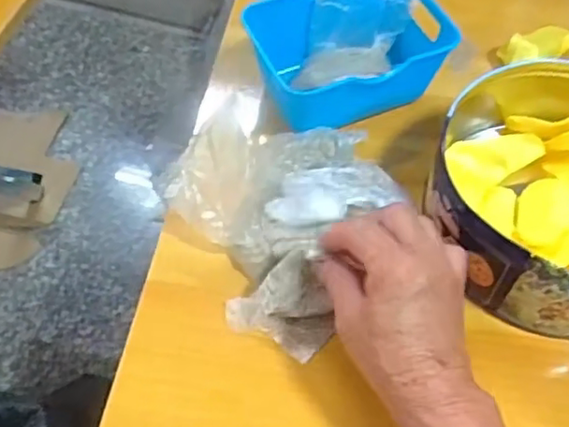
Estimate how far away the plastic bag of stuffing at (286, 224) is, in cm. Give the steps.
Opposite edges: (345, 130), (238, 330)
Actual size ≈ 15.4 cm
Apparent size = √((345 - 238)² + (330 - 130)²) = 227 px
Focal length ≈ 640 px
Depth = focal length · actual size / apparent size = 640 · 15.4 / 227 = 43.4 cm
